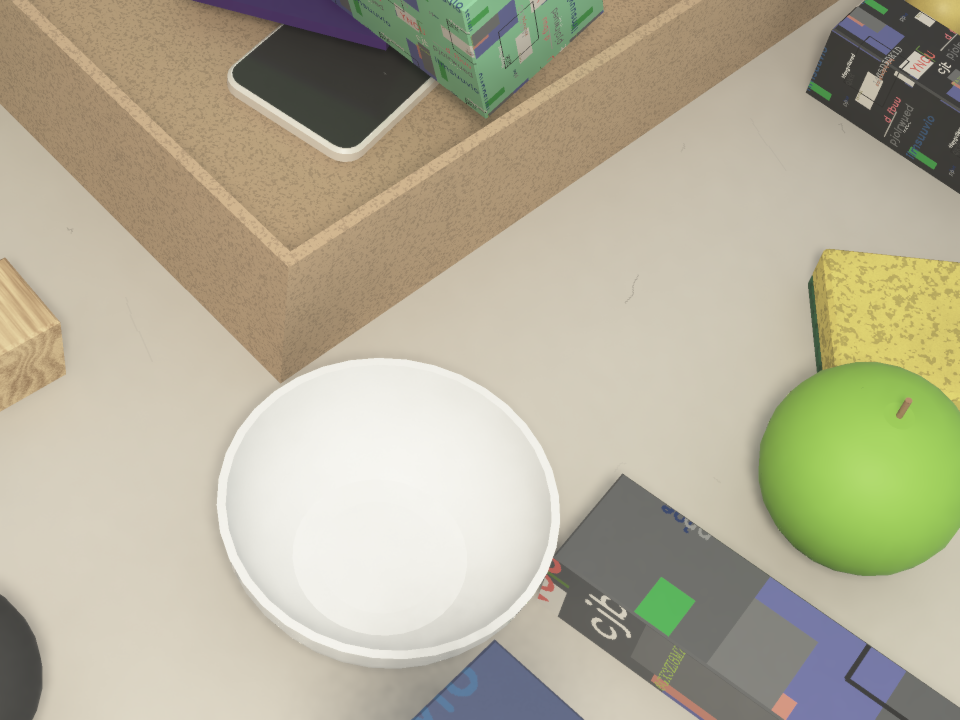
Query: Tell me: the surface at column 445, row 112 or the bowl at column 387, row 512, which is nearer the camera? Reply in plain English.
Result: Weighing the surface at column 445, row 112 against the bowl at column 387, row 512 for camera distance, the nearer is the bowl at column 387, row 512.
Query: Looking at this photo, is the surface at column 715, row 270 farther from the camera than the surface at column 528, row 493?
Result: Yes.
Query: Does the gap between the lens and the surface at column 452, row 390 exceed 400 millimetres?
Result: Yes.
Query: Where along the depth axis is the surface at column 890, row 53, counting from the camera? I need it in mm. No need to be exact. Reply in plain English.
Result: The distance from the camera to the surface at column 890, row 53 is 763 millimetres.
Query: Measure the surface at column 445, row 112 to the surface at column 223, row 183, straight line. I need it in mm. No need to be exact. Reply in plain English.
Result: The straight-line distance between the surface at column 445, row 112 and the surface at column 223, row 183 is 106 millimetres.
